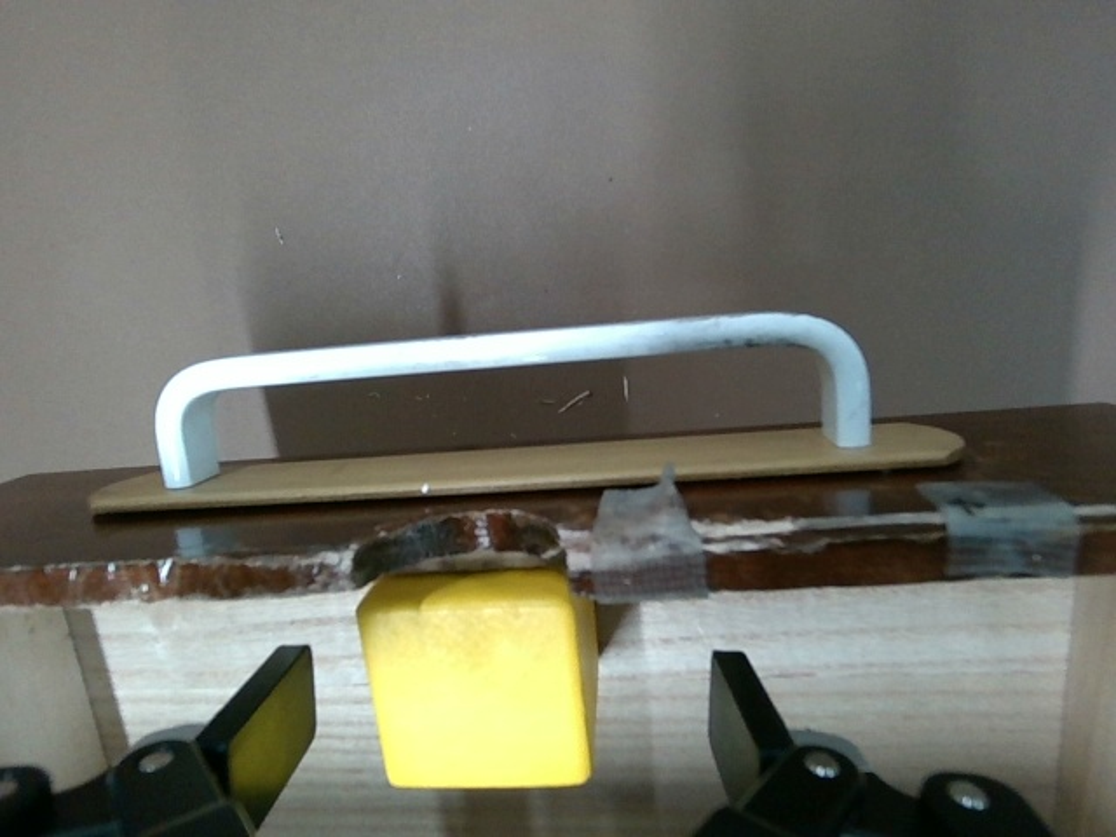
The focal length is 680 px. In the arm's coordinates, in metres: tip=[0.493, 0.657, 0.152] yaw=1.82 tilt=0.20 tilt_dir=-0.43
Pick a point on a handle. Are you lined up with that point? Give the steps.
Handle: at (183, 410)
Where the gripper would land: (517, 666)
Error right in the picture ≈ -0.081 m
Error up in the picture ≈ 0.061 m
Picture right, in the arm's axes = (cos(yaw), sin(yaw)) = (cos(1.82), sin(1.82)) = (-0.247, 0.969)
Picture up, in the arm's axes = (-sin(yaw), cos(yaw)) = (-0.969, -0.247)
Move = error right * picture right + error up * picture up = -0.081 * (-0.247, 0.969) + 0.061 * (-0.969, -0.247) = (-0.039, -0.094) m
Goal = tip + move = (0.493, 0.657) + (-0.039, -0.094) = (0.454, 0.563) m
Length of the move = sqrt((-0.039)^2 + (-0.094)^2) = 0.102 m
Lined up (within 0.02 m)? 0.102 >= 0.02, so no
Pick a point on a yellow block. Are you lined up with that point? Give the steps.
Yellow block: at (482, 658)
Where the gripper would land: (517, 666)
Error right in the picture ≈ -0.006 m
Error up in the picture ≈ 0.011 m
Picture right, in the arm's axes = (cos(yaw), sin(yaw)) = (cos(1.82), sin(1.82)) = (-0.247, 0.969)
Picture up, in the arm's axes = (-sin(yaw), cos(yaw)) = (-0.969, -0.247)
Move = error right * picture right + error up * picture up = -0.006 * (-0.247, 0.969) + 0.011 * (-0.969, -0.247) = (-0.009, -0.009) m
Goal = tip + move = (0.493, 0.657) + (-0.009, -0.009) = (0.484, 0.648) m
Length of the move = sqrt((-0.009)^2 + (-0.009)^2) = 0.013 m
Lined up (within 0.02 m)? 0.013 < 0.02, so yes
